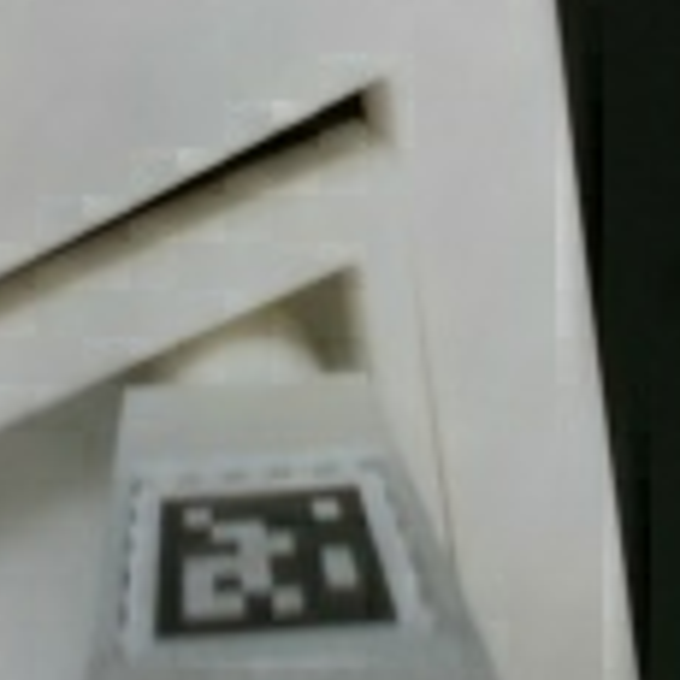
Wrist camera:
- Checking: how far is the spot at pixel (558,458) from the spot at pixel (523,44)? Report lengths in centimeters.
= 3.0
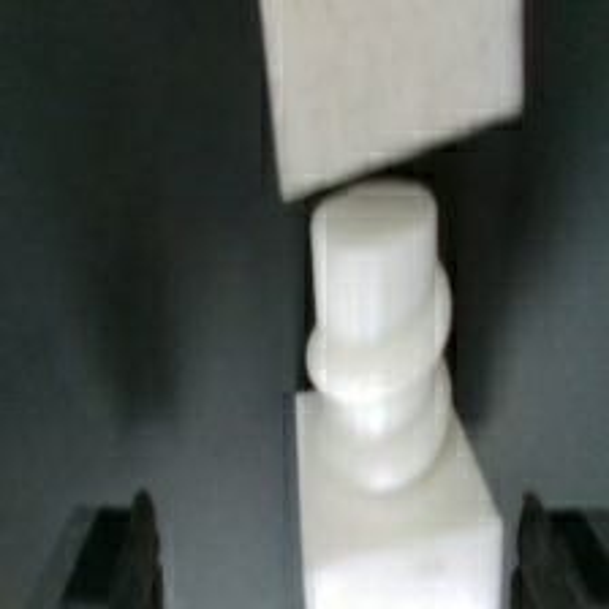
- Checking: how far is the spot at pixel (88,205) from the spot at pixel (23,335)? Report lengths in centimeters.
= 2.1
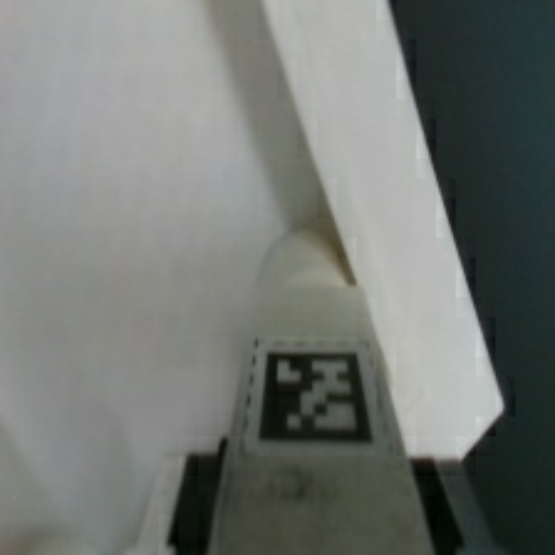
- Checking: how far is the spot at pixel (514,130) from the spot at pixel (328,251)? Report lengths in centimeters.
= 7.0
